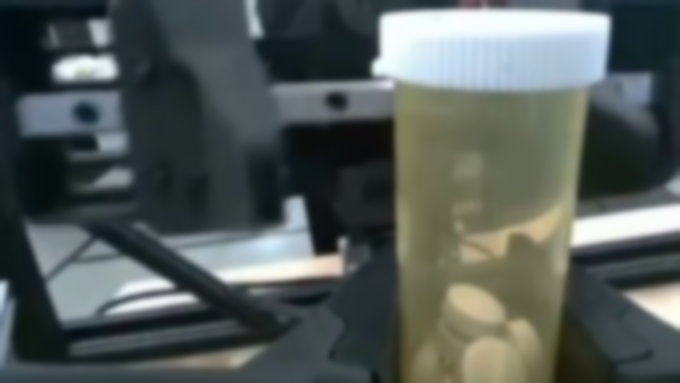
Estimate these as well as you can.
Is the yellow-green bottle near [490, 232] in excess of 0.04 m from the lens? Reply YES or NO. YES
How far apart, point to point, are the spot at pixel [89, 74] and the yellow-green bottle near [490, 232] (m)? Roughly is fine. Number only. 0.12
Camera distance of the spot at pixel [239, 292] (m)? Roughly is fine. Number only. 0.55
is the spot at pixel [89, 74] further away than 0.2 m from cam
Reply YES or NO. NO
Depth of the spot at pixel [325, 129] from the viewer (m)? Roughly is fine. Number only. 0.15
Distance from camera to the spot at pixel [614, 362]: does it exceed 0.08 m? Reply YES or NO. NO
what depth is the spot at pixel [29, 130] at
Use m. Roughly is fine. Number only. 0.14
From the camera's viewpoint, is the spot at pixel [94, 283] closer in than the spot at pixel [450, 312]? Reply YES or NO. NO
